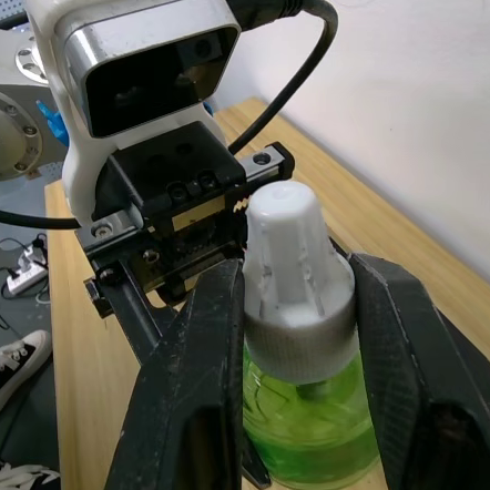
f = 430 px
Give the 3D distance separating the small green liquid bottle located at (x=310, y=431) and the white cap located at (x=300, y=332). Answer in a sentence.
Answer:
The distance is about 2.9 centimeters.
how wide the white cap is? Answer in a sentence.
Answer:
I'd say 2.3 centimeters.
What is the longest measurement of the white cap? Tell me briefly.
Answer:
Roughly 4.5 centimeters at its longest.
